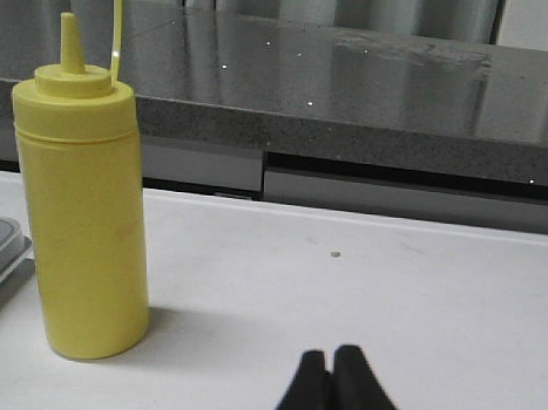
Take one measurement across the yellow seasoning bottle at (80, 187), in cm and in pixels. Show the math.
Real size: about 19.6 cm
Edges: (68, 13), (93, 357)
Size in pixels = sqrt((93 - 68)^2 + (357 - 13)^2) = 345 px
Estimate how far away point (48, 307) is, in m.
0.34
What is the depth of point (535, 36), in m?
1.07
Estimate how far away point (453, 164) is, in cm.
55.5
